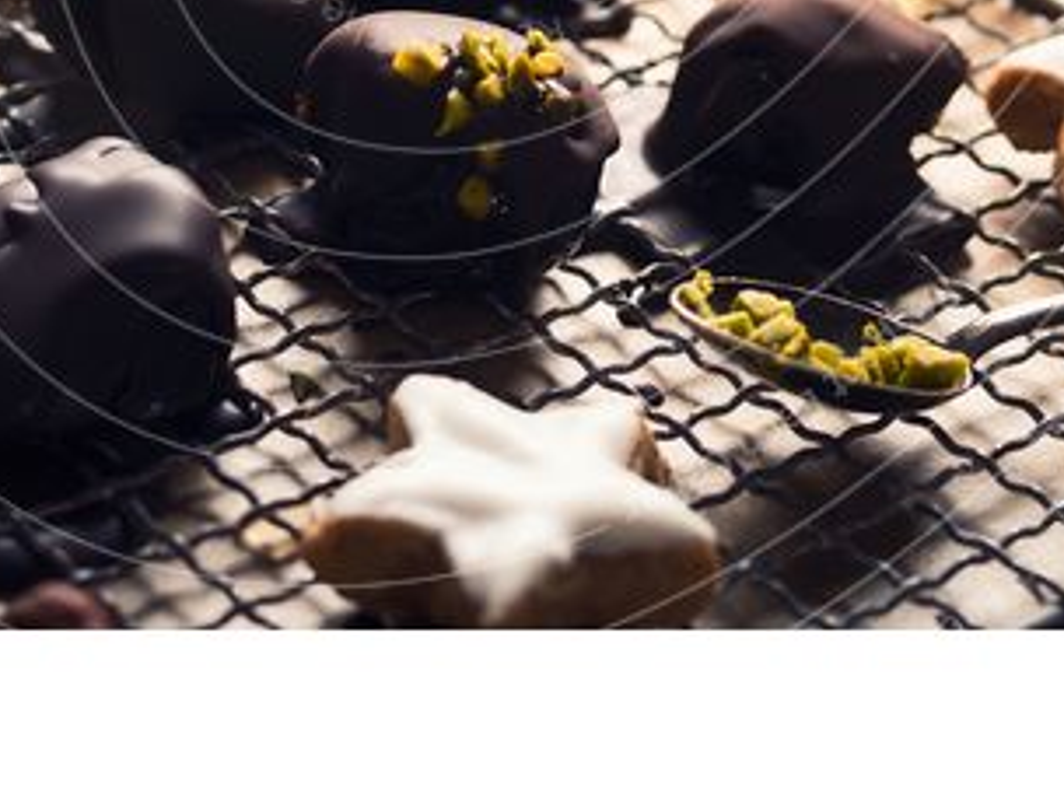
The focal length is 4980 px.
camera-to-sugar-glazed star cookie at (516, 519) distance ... 52.0 cm
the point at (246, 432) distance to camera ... 54.4 cm
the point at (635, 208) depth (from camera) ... 58.2 cm
